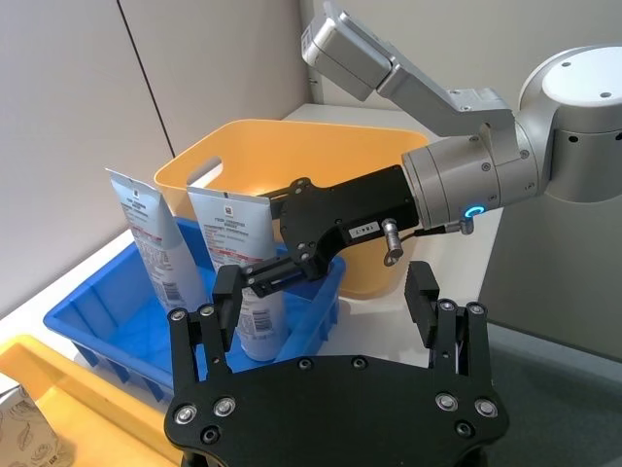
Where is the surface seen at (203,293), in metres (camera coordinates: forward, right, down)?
(0.422, -0.117, 0.066)

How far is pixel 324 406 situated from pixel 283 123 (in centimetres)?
49.8

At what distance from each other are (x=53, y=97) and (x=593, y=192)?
524 mm

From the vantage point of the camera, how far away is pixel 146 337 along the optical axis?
1.395ft

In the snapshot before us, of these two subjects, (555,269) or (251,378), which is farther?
(555,269)

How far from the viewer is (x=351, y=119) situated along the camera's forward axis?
90.6 centimetres

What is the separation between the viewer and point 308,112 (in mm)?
952

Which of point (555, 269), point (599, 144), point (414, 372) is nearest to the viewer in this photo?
point (414, 372)

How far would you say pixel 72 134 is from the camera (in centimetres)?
46.4

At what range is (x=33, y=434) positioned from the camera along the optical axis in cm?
28.3

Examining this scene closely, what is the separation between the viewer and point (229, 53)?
698mm

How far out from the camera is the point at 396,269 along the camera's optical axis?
46.6 centimetres

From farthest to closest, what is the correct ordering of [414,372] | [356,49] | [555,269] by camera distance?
[555,269], [356,49], [414,372]

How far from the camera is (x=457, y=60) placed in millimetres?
790

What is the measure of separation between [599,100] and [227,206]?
0.777ft

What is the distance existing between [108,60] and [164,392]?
1.336 feet

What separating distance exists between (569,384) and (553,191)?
1.119 meters

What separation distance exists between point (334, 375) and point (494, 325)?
4.078 feet

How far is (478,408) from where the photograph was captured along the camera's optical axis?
0.107 meters

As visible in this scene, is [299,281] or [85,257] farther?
[85,257]

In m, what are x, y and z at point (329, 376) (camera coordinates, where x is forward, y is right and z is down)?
(0.117, 0.006, 0.044)

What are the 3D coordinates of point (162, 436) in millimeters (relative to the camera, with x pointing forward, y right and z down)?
(273, -106, 146)

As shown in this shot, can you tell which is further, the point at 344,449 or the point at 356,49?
the point at 356,49
